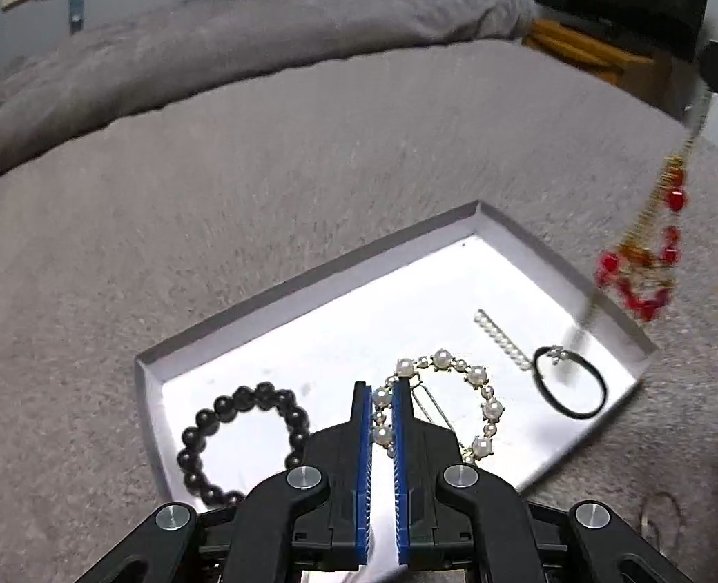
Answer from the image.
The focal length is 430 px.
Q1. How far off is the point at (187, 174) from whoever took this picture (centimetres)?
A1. 45.6

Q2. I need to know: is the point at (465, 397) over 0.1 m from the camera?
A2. yes

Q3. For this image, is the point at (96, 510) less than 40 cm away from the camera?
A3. yes

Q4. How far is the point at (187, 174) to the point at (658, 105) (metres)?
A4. 1.504

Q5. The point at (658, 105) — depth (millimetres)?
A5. 1117

